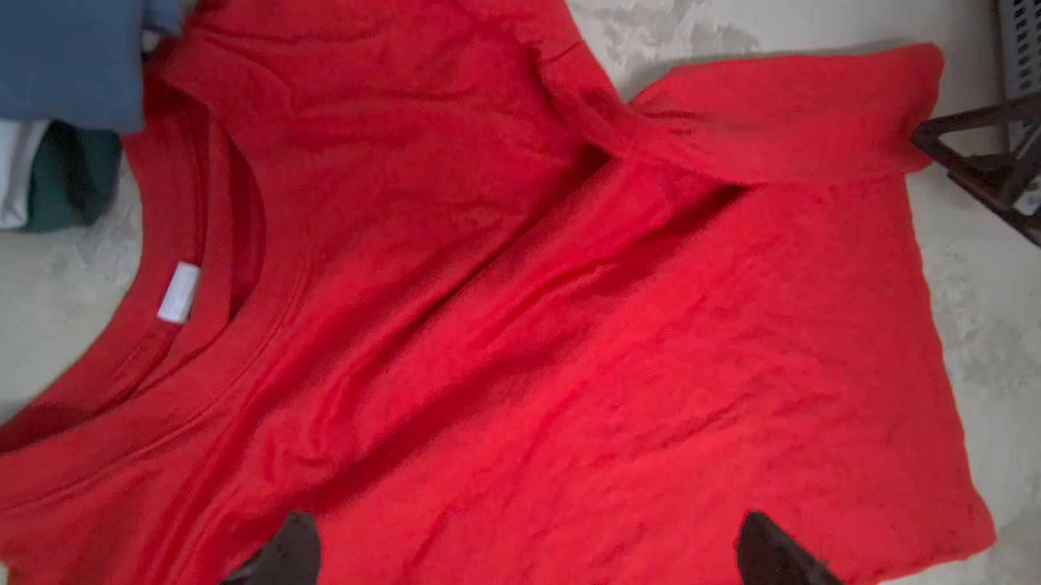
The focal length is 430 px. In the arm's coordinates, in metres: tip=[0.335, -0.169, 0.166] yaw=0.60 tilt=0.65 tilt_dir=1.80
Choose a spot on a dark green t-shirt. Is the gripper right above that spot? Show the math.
Dark green t-shirt: pixel (72, 181)
Going straight down, the gripper lands at: (455, 425)
Offset right in the picture ≈ -0.174 m
Offset up in the picture ≈ 0.109 m
Picture right, in the arm's axes = (cos(yaw), sin(yaw)) = (cos(0.60), sin(0.60)) = (0.825, 0.565)
Picture up, in the arm's axes = (-sin(yaw), cos(yaw)) = (-0.565, 0.825)
Move = offset right × picture right + offset up × picture up = -0.174 × (0.825, 0.565) + 0.109 × (-0.565, 0.825) = (-0.205, -0.008) m
Goal = tip + move = (0.335, -0.169) + (-0.205, -0.008) = (0.130, -0.177) m
Distance to move = √((-0.205)² + (-0.008)²) = 0.205 m
Lined up (within 0.02 m)? 0.205 ≥ 0.02, so no
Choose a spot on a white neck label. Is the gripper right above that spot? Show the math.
White neck label: pixel (176, 293)
Going straight down, the gripper lands at: (455, 425)
Offset right in the picture ≈ -0.133 m
Offset up in the picture ≈ 0.063 m
Picture right, in the arm's axes = (cos(yaw), sin(yaw)) = (cos(0.60), sin(0.60)) = (0.825, 0.565)
Picture up, in the arm's axes = (-sin(yaw), cos(yaw)) = (-0.565, 0.825)
Move = offset right × picture right + offset up × picture up = -0.133 × (0.825, 0.565) + 0.063 × (-0.565, 0.825) = (-0.145, -0.023) m
Goal = tip + move = (0.335, -0.169) + (-0.145, -0.023) = (0.190, -0.192) m
Distance to move = √((-0.145)² + (-0.023)²) = 0.147 m
Lined up (within 0.02 m)? 0.147 ≥ 0.02, so no
